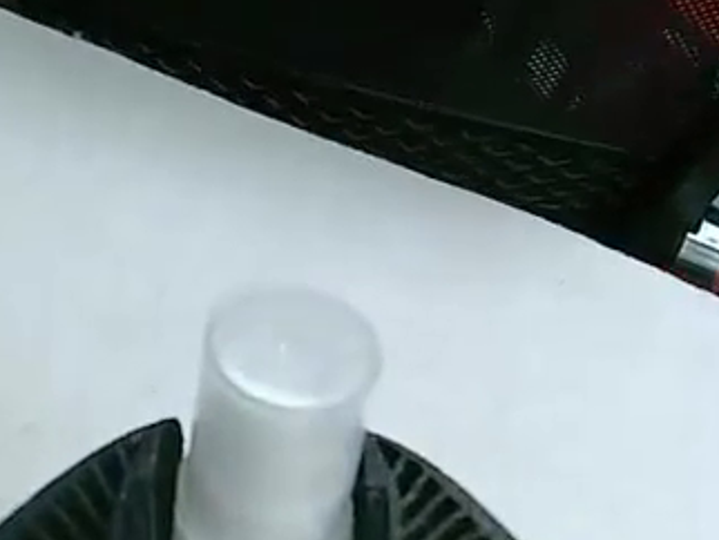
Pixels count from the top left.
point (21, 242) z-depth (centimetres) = 34.2
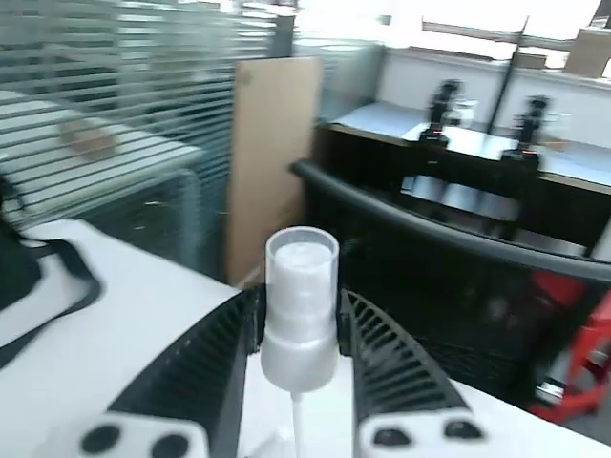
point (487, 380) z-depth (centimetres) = 71.5
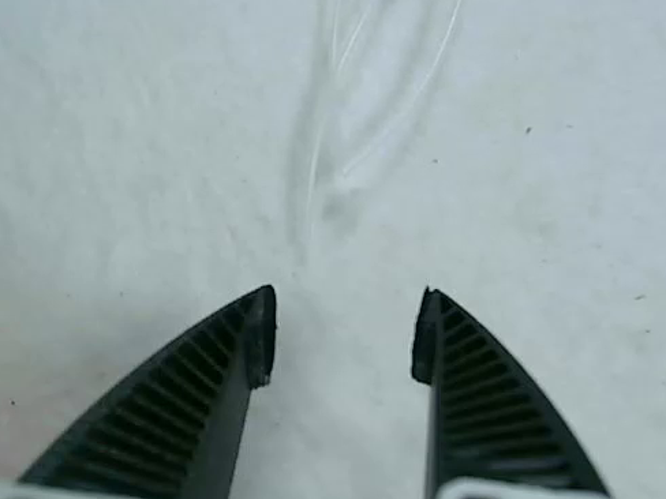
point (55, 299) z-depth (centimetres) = 18.9
